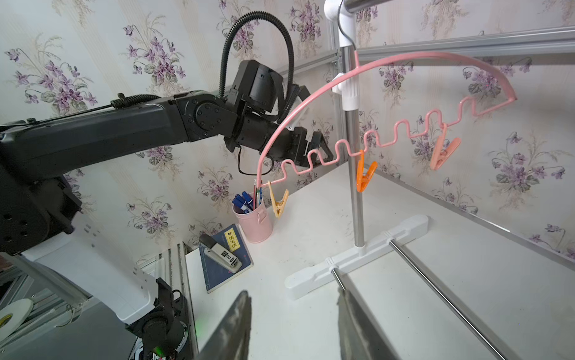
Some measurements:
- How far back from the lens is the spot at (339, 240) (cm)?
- 59.5 centimeters
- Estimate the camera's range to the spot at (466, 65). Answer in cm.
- 48.8 centimeters
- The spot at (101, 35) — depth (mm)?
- 483 millimeters
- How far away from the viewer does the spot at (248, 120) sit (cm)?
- 34.3 centimeters
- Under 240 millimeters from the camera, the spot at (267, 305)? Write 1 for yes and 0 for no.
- 0
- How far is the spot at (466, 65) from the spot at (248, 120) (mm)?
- 526 millimeters
